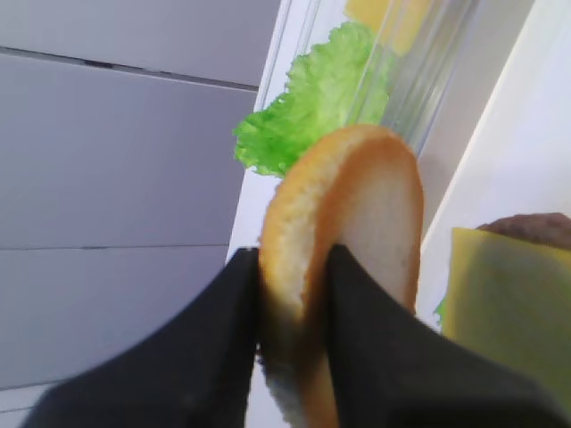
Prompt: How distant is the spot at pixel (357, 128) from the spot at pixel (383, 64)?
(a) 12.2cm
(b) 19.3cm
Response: (a)

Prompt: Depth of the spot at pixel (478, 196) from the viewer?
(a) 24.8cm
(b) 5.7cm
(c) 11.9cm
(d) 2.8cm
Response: (a)

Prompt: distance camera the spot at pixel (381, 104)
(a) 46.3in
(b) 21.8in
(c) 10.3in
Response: (c)

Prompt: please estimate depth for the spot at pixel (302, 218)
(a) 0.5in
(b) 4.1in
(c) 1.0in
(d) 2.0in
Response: (b)

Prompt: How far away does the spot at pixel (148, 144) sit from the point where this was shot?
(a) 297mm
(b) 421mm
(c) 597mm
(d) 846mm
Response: (d)

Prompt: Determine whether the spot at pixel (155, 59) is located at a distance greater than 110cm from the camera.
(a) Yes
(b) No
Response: (b)

